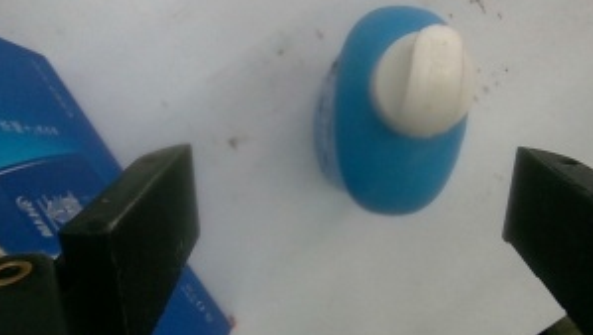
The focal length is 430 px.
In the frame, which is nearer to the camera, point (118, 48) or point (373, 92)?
point (373, 92)

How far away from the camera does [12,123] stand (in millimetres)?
222

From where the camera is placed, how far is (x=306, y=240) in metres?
0.325

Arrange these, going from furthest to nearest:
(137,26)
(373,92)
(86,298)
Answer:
(137,26)
(373,92)
(86,298)

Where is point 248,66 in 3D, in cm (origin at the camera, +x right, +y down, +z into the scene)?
(-3.5, -7.5, 31.8)

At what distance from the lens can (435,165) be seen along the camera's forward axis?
160 mm

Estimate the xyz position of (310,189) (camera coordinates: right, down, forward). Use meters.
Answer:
(0.011, 0.016, 0.323)

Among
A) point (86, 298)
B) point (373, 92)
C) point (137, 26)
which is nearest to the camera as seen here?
point (86, 298)

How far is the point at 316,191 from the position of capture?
323mm

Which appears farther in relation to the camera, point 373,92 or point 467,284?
point 467,284

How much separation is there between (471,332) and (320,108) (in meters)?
0.208

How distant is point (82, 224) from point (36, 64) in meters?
0.273

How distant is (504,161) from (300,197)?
15.8cm

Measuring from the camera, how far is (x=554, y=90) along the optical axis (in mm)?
320

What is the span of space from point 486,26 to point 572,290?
0.284 meters

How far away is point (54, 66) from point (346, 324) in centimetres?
28.9

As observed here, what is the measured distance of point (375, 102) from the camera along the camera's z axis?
140 mm

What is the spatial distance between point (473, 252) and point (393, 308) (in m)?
0.074

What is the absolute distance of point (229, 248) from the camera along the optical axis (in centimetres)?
32.5

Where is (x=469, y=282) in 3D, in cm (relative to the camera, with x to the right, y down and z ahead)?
(13.2, 8.8, 32.8)

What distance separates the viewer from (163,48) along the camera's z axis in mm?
317

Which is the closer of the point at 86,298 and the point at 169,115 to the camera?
the point at 86,298

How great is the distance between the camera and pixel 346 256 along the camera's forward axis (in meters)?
0.326
